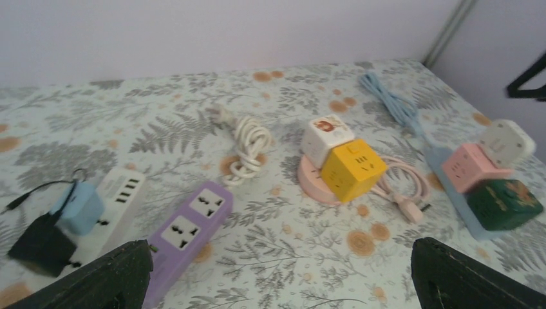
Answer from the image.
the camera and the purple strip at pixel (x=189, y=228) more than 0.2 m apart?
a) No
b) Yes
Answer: b
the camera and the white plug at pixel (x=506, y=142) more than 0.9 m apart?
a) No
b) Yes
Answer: a
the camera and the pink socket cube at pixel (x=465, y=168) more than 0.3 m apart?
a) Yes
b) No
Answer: a
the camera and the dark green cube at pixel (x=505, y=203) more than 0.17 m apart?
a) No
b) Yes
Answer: b
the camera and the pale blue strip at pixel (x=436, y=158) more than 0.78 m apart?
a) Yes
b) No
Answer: b
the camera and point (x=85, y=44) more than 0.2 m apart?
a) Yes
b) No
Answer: a
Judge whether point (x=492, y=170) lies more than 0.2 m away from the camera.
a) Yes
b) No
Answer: a
